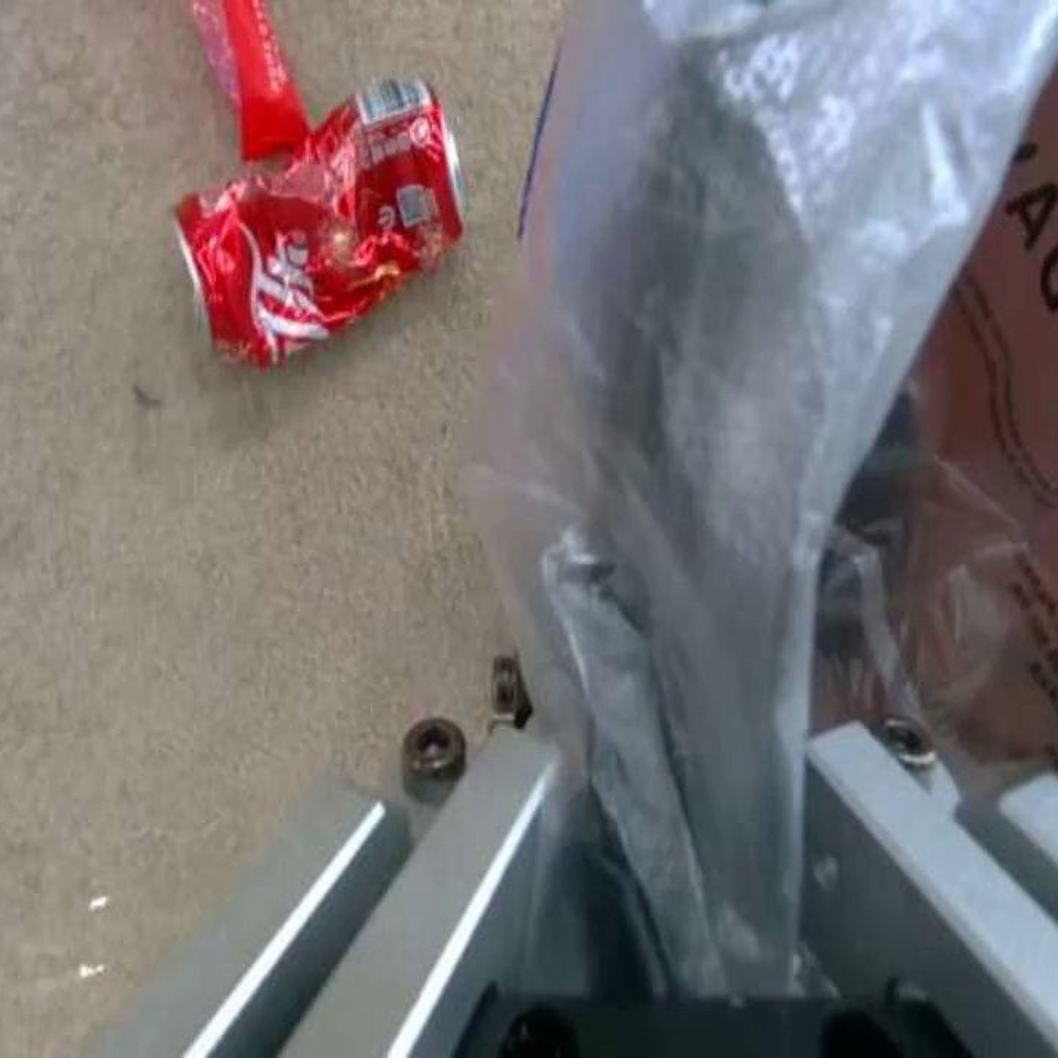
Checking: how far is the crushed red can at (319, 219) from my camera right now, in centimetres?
32.8
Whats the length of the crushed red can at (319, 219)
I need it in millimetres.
127
